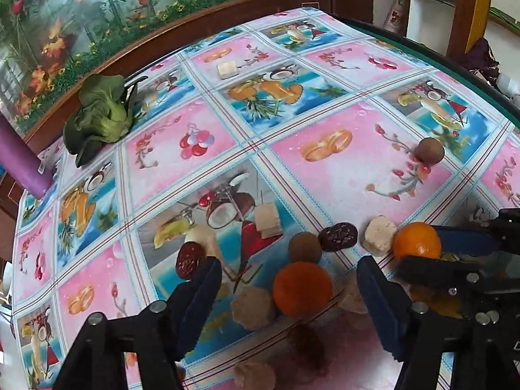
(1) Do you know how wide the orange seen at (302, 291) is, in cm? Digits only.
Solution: 3.3
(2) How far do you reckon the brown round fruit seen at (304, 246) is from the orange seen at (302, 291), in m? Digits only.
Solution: 0.032
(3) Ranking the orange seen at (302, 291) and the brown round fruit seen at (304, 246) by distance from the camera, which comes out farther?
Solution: brown round fruit
